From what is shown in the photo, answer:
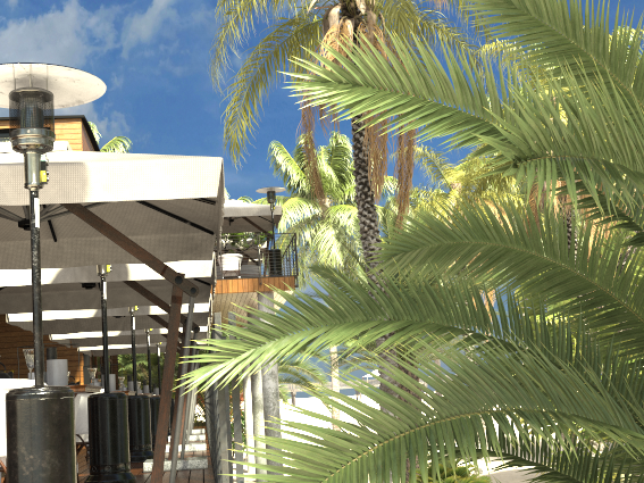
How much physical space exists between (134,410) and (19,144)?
6756 mm

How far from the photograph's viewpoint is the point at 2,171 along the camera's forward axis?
5.11 m

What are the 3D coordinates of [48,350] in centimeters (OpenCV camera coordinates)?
(-169, 67, 613)

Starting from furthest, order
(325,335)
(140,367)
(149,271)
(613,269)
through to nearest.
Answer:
(140,367) > (149,271) > (613,269) > (325,335)

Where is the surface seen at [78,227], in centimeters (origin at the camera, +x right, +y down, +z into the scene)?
(-178, -10, 732)

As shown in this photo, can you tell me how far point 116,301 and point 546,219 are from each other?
6744 mm

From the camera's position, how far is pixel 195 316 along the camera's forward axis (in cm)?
1418

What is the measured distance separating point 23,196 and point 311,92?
2104 mm

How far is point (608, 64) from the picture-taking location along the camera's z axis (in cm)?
455

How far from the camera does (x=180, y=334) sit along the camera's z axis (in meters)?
12.9

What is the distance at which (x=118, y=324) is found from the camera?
14.0 meters

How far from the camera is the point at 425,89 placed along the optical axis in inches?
149

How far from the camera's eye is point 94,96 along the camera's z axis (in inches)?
195

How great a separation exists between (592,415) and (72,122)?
20.5 m

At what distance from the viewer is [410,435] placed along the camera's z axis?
285 centimetres

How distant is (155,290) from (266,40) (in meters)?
11.7

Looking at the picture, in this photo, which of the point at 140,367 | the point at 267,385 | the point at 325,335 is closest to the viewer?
the point at 325,335

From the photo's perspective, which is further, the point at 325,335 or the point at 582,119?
the point at 325,335

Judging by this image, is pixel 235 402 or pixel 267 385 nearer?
pixel 235 402

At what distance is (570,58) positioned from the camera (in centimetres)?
462

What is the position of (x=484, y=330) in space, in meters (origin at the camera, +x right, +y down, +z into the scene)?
(0.66, 0.36, 4.11)

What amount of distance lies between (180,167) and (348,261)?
48.5 metres

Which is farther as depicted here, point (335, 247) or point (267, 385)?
point (335, 247)
